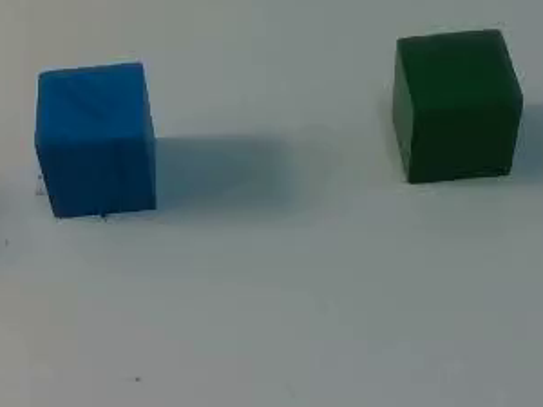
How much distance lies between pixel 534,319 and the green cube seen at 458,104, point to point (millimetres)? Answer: Looks like 98 millimetres.
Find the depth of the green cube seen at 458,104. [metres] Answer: Close to 0.488 metres.
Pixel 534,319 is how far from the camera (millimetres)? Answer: It's roughly 469 millimetres from the lens.
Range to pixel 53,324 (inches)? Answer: I'd say 18.7 inches.
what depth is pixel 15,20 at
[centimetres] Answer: 61.7 centimetres or so.
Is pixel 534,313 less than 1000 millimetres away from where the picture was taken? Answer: yes
